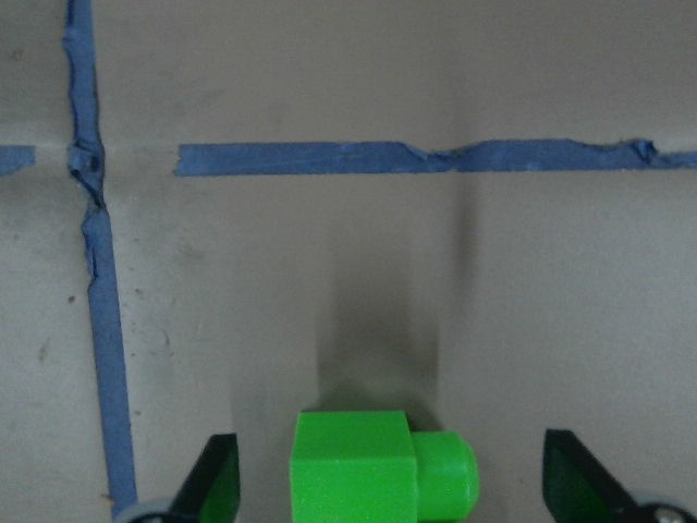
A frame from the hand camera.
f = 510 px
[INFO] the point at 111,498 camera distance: 18.5 centimeters
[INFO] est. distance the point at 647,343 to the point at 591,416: 3.2 centimeters
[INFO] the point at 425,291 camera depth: 17.2 centimeters
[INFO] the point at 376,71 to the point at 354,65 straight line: 0.7 centimeters
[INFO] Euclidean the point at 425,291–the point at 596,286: 5.8 centimeters
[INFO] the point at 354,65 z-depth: 15.9 centimeters
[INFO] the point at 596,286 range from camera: 17.2 centimeters
